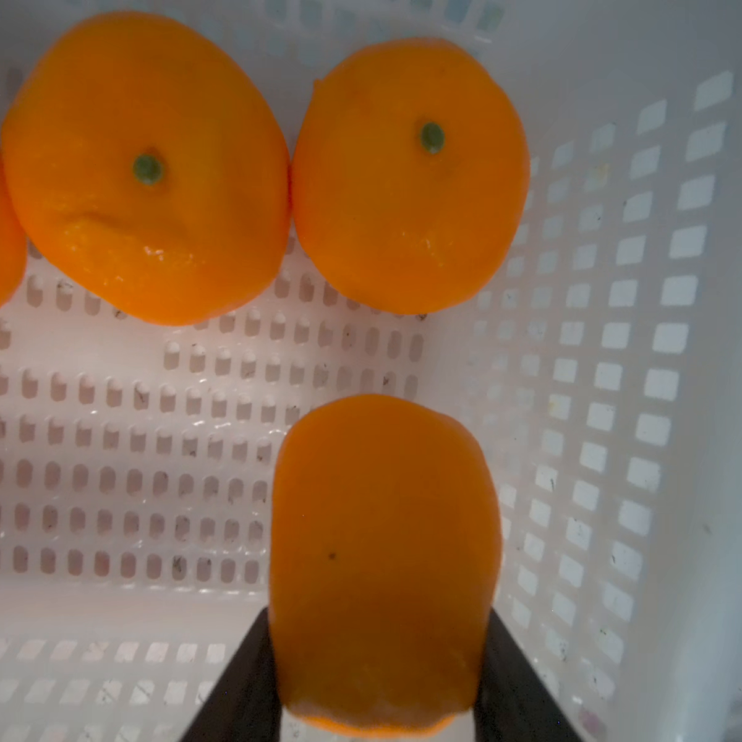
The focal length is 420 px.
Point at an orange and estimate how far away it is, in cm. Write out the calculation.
Pixel: (144, 145)
Edges: (70, 276), (239, 68)
Span in the image = √((239 - 70)² + (276 - 68)²) = 268 px
Real span ≈ 6.7 cm
Distance from the camera = focal length · real span / span in the image = 420 · 6.7 / 268 = 10.5 cm
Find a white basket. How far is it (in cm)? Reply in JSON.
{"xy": [33, 593], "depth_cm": 16.7}
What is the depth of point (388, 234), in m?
0.112
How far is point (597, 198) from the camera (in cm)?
12.9
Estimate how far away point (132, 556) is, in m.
0.173
